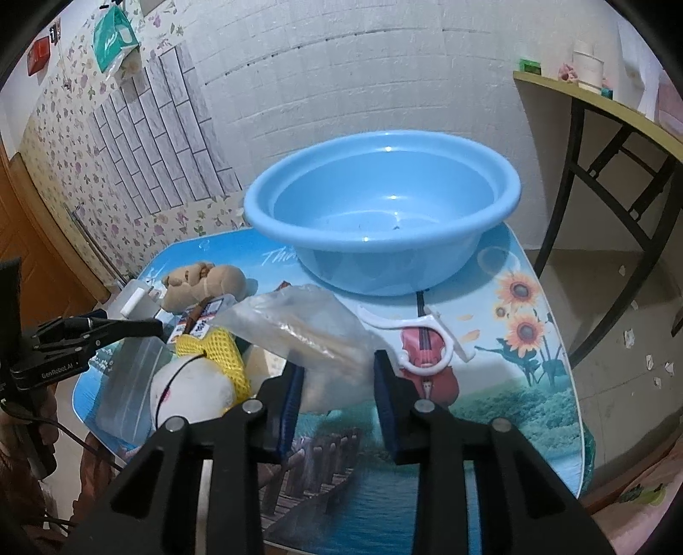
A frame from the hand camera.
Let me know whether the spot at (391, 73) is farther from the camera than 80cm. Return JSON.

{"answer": false}

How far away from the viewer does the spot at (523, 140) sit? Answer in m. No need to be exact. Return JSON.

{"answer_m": 0.53}

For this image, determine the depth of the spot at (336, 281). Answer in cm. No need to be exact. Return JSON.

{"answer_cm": 23}

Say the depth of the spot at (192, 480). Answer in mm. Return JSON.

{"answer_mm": 51}

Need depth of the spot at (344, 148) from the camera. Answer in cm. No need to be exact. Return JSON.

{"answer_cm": 31}

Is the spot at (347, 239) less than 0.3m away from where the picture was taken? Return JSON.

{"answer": true}

